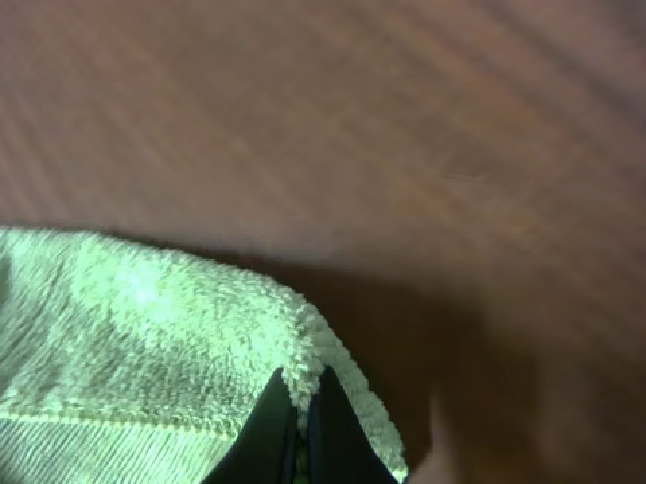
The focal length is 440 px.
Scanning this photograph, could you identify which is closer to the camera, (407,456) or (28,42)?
(407,456)

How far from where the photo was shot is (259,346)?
12.9cm

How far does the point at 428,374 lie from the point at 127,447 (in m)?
0.097

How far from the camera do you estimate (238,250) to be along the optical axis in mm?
147

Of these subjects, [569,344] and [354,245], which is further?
[354,245]

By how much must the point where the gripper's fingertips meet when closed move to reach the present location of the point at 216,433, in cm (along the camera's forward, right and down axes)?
(3.6, -2.7, 2.4)

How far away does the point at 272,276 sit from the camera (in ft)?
0.466

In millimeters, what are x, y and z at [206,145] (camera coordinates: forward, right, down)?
(159, -43, -36)

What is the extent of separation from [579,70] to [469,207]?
2.02 inches

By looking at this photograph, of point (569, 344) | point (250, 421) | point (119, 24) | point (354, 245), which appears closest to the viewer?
point (250, 421)

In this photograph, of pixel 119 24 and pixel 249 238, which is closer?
pixel 249 238

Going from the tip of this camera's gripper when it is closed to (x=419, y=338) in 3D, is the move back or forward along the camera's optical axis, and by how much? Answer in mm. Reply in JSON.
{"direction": "forward", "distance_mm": 32}

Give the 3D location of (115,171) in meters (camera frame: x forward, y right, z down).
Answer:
(0.168, -0.082, -0.028)

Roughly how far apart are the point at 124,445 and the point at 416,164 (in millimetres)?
129

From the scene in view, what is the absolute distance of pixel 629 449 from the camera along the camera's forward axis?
110mm

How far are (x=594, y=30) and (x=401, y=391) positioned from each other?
0.120 meters

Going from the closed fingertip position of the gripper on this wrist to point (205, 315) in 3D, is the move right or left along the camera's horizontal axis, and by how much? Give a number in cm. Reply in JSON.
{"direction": "left", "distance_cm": 3.2}

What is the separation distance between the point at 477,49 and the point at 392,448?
4.84 inches

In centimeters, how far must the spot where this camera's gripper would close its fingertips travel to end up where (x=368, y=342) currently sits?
4.0

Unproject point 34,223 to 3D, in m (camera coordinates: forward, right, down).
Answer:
(0.174, -0.120, -0.007)

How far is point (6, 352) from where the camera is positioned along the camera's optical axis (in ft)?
0.502

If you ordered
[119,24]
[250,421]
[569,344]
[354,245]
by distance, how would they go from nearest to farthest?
1. [250,421]
2. [569,344]
3. [354,245]
4. [119,24]

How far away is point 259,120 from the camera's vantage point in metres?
0.156

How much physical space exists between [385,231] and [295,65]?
2.77 inches

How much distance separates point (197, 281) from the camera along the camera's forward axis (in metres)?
0.141

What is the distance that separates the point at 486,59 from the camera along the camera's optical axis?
13.8 cm

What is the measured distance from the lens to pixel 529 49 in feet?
0.445
